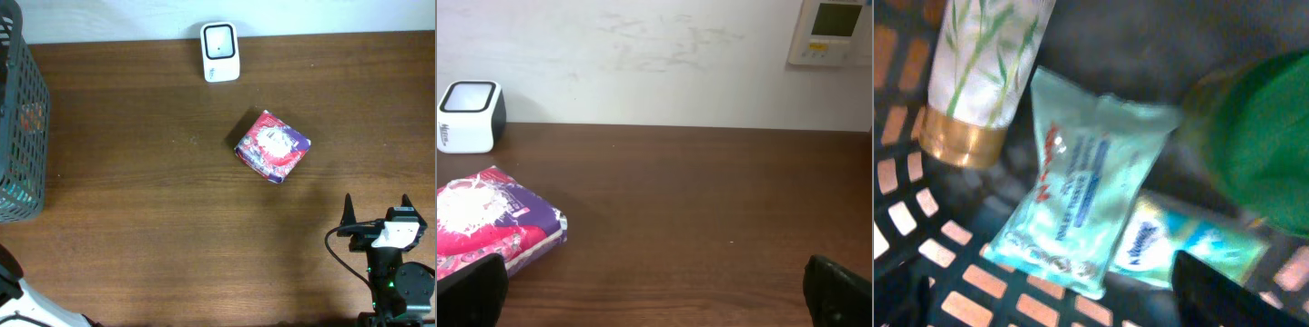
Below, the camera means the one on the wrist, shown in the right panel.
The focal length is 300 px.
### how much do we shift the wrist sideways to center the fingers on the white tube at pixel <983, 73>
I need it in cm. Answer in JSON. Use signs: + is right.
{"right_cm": -3.3}

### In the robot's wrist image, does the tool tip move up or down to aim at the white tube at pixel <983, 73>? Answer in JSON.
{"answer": "up"}

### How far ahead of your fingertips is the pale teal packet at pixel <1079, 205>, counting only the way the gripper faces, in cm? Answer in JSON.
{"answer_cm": 6.5}

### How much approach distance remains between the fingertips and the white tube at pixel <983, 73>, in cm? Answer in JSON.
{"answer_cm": 7.8}

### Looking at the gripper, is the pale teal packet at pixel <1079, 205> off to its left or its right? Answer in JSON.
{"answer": "right"}

